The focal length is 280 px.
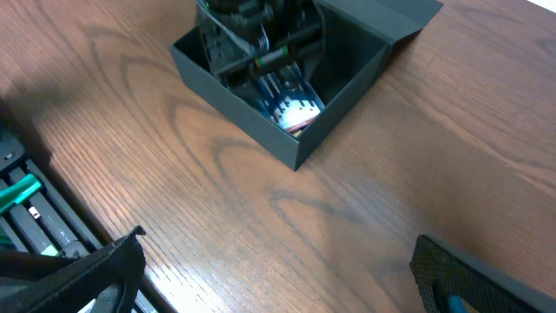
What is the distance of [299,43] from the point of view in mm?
238

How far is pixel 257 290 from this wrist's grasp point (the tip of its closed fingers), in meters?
0.224

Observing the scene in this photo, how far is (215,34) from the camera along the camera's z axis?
0.251m

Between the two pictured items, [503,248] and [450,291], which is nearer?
[450,291]

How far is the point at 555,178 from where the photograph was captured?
1.147ft

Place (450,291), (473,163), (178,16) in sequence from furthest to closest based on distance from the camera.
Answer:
(178,16) → (473,163) → (450,291)

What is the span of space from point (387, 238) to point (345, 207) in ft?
0.185

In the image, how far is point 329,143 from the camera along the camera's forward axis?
367 mm

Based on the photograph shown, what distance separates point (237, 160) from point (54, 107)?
10.55 inches

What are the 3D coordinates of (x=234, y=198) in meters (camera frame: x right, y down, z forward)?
(-0.049, 0.051, 0.332)

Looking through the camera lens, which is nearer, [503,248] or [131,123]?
[503,248]

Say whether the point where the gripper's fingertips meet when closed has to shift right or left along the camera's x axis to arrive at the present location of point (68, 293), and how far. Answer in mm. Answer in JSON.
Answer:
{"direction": "left", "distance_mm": 48}

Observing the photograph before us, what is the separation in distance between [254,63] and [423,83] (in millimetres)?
294

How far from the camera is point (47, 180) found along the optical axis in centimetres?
31.9

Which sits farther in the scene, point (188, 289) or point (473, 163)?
point (473, 163)

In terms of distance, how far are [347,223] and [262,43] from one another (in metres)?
0.214

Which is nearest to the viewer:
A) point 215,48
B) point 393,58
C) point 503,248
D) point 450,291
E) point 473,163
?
point 450,291

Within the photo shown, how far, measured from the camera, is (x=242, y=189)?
33.7cm

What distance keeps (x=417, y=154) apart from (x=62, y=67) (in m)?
0.516

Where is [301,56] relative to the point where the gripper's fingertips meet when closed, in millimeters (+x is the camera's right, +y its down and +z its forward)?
(23, -120, 150)

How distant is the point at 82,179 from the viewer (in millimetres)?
340

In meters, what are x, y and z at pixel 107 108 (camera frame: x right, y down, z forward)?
(-0.230, -0.064, 0.384)

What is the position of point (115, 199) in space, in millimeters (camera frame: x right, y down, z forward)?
(-189, 52, 330)

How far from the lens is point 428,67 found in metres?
0.425

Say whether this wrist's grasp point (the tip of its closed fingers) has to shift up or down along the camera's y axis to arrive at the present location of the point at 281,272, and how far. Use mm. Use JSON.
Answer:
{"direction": "down", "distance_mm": 90}

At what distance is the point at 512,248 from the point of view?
31.2 cm

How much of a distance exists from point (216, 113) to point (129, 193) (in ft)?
0.483
